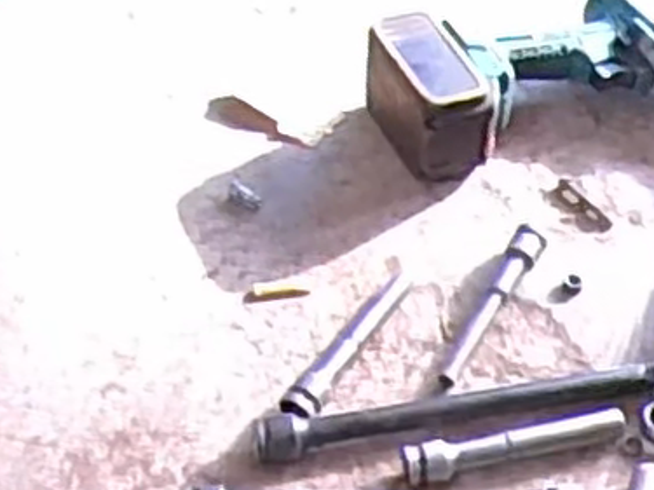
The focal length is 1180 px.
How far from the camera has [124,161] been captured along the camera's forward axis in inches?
33.62

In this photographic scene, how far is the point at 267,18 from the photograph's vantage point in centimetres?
97.8

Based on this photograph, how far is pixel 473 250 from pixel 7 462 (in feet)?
1.029

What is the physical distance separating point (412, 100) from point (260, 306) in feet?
0.572

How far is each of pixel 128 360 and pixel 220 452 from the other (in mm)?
89

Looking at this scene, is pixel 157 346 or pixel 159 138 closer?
pixel 157 346

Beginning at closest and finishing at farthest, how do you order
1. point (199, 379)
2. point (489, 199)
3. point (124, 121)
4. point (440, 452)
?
point (440, 452)
point (199, 379)
point (489, 199)
point (124, 121)

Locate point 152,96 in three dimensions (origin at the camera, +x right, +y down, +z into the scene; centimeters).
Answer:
(-13.3, -11.4, 91.3)

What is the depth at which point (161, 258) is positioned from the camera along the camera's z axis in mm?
780

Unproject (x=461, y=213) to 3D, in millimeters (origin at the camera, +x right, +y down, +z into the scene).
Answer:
(91, -21, 796)

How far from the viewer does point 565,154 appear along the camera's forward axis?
2.752 ft

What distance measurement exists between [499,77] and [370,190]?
0.388 ft

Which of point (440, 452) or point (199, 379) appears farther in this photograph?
point (199, 379)

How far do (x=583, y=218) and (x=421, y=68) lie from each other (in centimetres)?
15.0

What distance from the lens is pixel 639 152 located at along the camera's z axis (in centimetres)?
83.8

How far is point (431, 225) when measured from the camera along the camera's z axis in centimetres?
79.1

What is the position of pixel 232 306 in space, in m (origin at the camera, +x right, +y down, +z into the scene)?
(-0.059, 0.038, 0.748)

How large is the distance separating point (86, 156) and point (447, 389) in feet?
1.092

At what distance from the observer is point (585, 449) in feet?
2.191

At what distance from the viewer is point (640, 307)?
0.732 meters

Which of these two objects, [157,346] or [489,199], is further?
[489,199]

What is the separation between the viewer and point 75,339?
73.2cm

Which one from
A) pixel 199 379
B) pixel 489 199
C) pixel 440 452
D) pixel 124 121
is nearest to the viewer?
pixel 440 452
